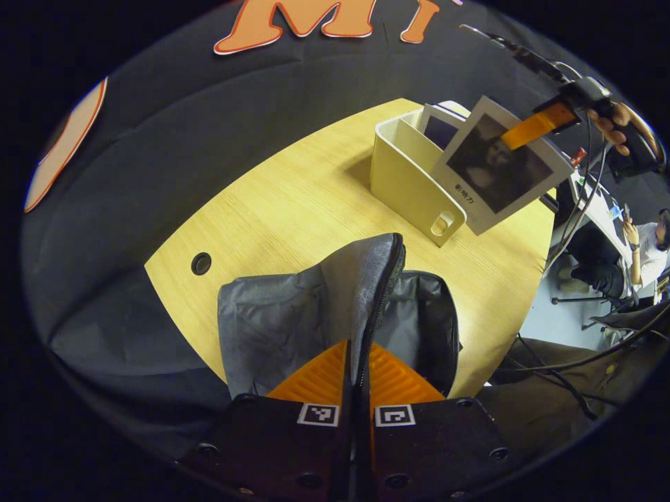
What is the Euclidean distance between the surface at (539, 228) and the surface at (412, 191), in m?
0.464 meters.

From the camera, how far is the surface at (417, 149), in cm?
37.8 centimeters.

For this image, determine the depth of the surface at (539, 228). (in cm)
44.7 centimeters.

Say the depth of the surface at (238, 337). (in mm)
343 millimeters.

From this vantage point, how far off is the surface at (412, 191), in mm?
382 millimeters.

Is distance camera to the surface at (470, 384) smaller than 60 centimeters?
Yes.

